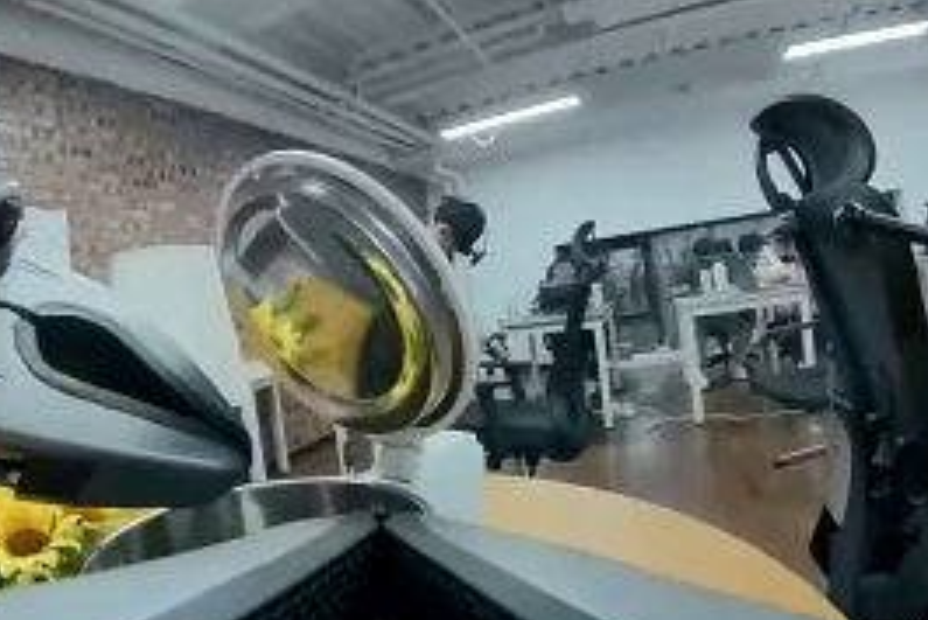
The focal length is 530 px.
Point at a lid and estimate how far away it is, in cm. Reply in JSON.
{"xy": [348, 299], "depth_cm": 19.2}
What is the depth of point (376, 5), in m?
3.273
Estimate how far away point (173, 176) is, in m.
2.903
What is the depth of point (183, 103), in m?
2.988
